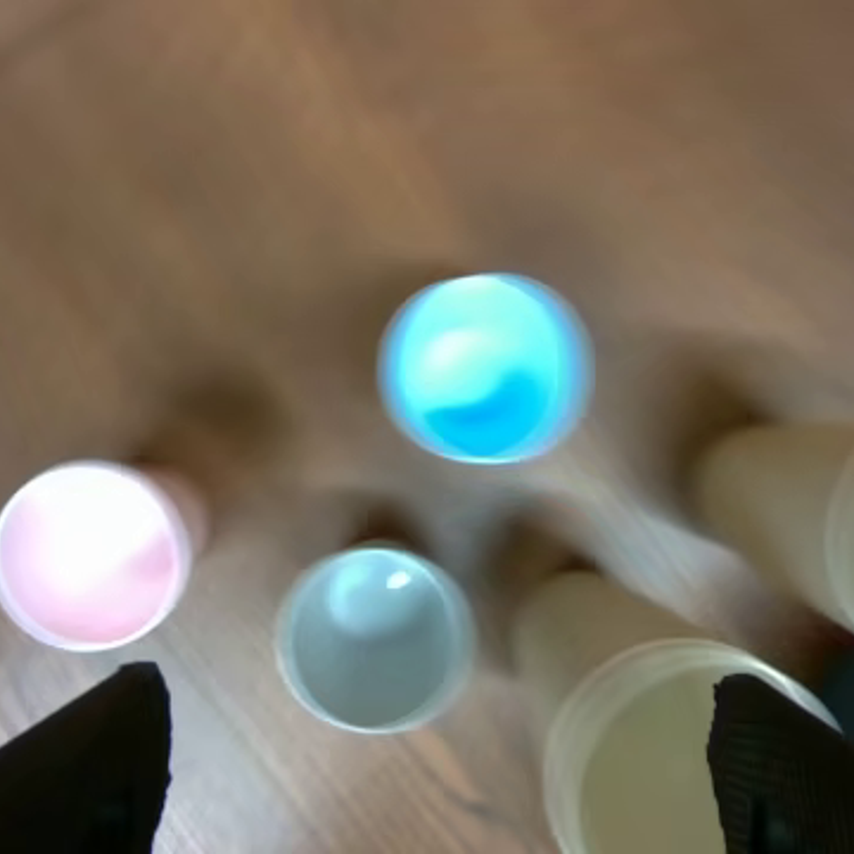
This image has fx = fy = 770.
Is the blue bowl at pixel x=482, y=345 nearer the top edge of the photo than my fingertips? yes
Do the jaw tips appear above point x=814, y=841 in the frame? yes
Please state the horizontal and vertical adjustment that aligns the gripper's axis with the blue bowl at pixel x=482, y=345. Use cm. right 1.8 cm, down 6.2 cm
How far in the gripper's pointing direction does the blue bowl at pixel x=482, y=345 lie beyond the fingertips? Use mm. about 300 mm
